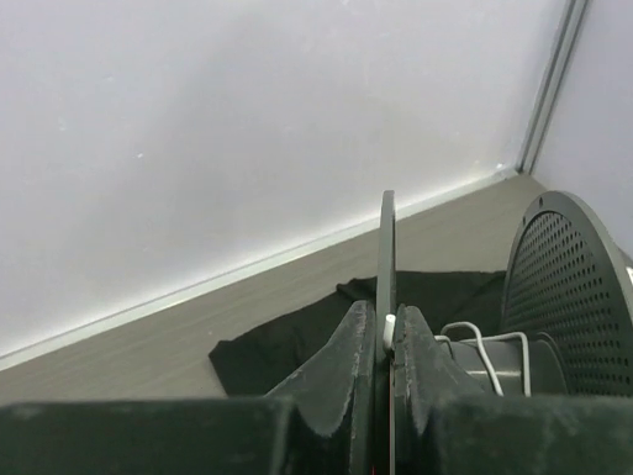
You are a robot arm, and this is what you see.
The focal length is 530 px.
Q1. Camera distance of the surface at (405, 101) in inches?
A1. About 32.3 in.

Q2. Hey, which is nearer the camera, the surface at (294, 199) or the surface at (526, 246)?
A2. The surface at (526, 246).

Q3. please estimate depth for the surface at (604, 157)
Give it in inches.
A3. About 35.0 in.

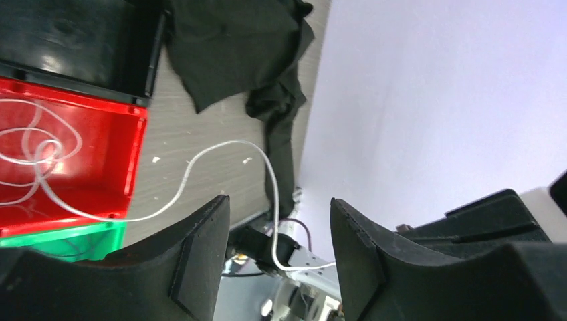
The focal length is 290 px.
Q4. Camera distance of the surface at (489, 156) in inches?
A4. About 26.7 in.

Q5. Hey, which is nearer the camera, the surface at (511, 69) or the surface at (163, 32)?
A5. The surface at (163, 32).

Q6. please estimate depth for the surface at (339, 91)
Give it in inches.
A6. About 32.5 in.

